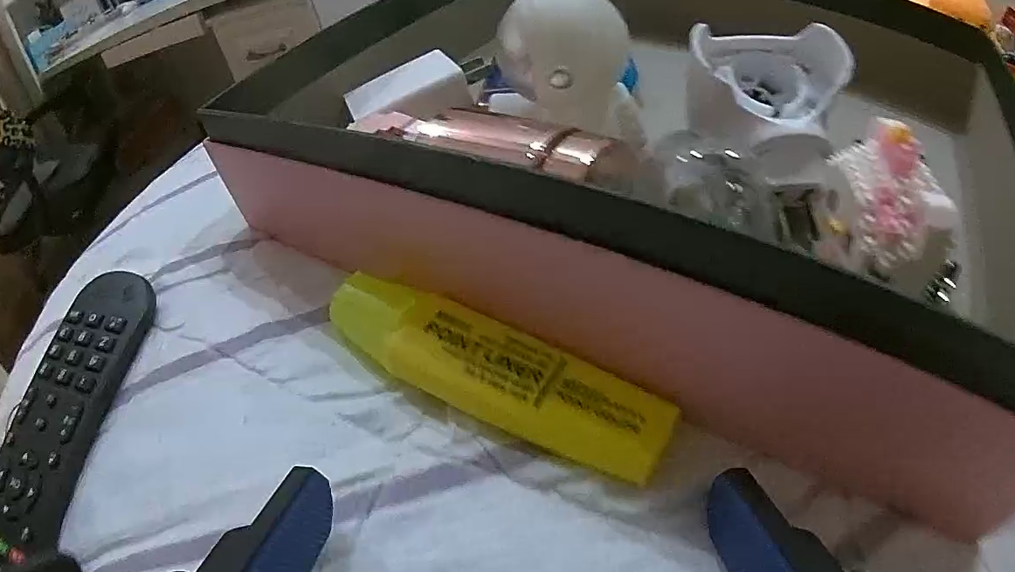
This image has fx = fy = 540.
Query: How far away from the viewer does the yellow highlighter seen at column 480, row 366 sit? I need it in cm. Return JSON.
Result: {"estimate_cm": 13}
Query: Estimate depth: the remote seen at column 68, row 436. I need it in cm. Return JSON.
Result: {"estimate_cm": 13}
